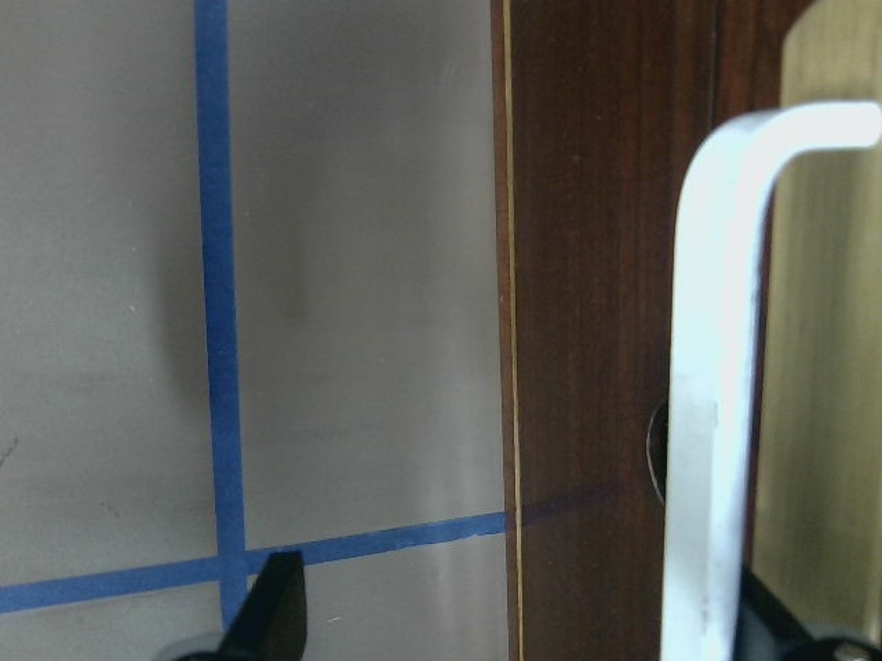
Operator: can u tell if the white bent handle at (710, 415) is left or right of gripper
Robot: right
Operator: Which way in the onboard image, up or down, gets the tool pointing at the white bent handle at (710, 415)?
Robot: up
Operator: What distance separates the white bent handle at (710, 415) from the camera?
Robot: 0.13 metres
